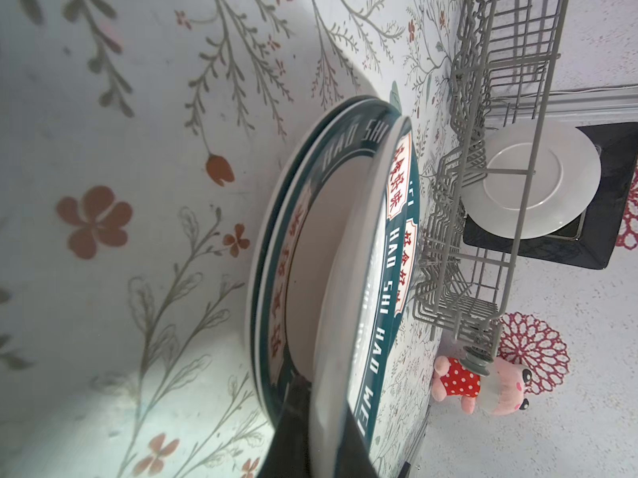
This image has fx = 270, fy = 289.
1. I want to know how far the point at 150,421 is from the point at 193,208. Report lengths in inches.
Somewhere around 2.6 in.
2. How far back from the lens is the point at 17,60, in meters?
Roughly 0.053 m.
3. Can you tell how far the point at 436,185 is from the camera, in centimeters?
The depth is 30.6 cm.
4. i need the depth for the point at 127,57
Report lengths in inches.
About 2.6 in from the camera.
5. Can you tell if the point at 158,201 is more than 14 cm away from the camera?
no
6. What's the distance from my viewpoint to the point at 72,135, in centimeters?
Around 6.2 cm.
